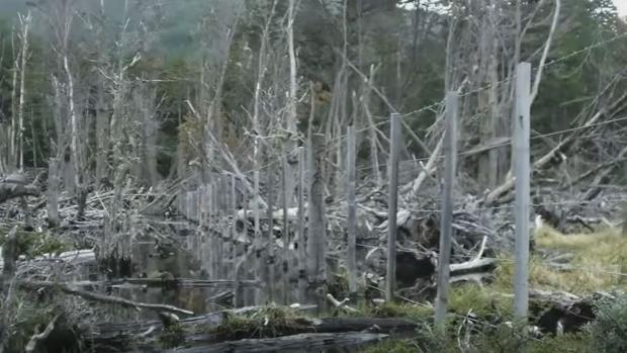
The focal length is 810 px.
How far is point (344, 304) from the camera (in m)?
8.07
